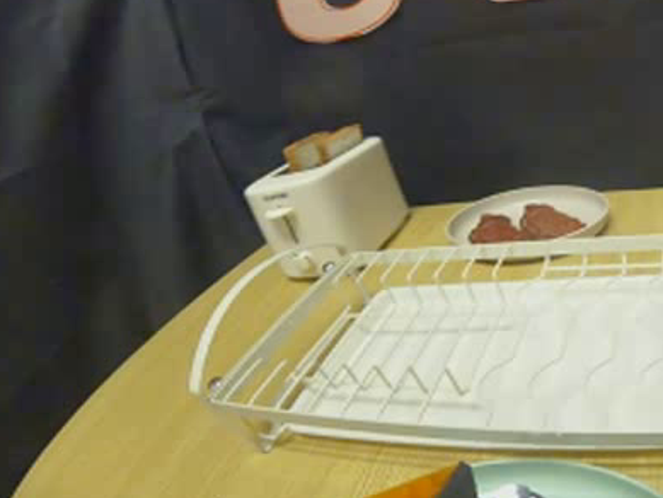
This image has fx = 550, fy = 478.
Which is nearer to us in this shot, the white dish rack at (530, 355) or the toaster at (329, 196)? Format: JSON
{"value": "white dish rack"}
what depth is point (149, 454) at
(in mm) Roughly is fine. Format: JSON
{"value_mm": 481}
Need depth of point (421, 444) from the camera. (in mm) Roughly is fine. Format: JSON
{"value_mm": 365}
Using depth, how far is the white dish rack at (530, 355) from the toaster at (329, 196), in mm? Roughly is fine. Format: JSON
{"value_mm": 348}
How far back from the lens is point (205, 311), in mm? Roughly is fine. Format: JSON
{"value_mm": 777}
